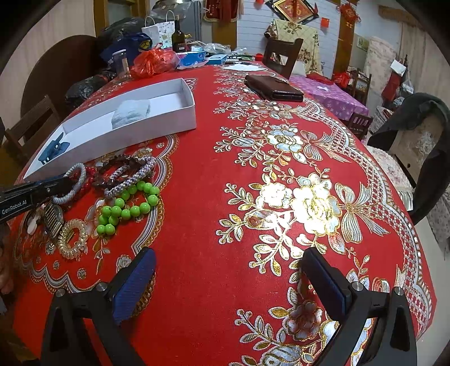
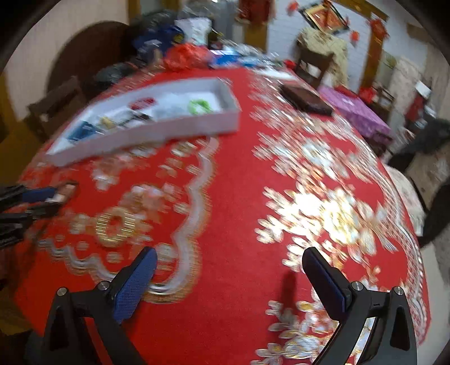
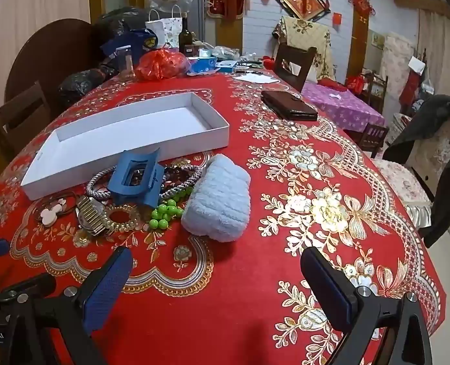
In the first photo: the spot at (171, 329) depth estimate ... 8 cm
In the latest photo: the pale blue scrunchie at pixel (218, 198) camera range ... 15 cm
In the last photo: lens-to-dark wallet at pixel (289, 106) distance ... 40 cm
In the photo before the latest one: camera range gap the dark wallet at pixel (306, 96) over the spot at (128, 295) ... 24 cm
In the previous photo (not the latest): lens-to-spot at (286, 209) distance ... 15 cm
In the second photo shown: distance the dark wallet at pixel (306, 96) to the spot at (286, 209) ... 32 cm
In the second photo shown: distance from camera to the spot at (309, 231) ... 14 cm
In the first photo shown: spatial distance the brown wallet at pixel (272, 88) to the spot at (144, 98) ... 28 cm
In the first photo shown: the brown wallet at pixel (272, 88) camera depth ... 28 cm
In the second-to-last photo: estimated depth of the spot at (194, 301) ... 10 cm
